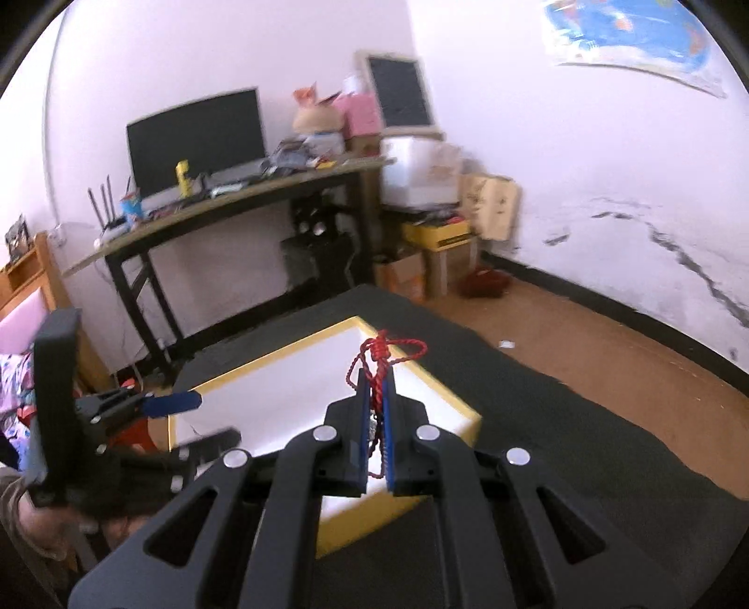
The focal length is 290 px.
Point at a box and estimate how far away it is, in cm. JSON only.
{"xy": [430, 237], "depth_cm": 130.2}
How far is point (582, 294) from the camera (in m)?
1.24
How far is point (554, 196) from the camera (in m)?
1.18
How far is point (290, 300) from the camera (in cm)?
155.6
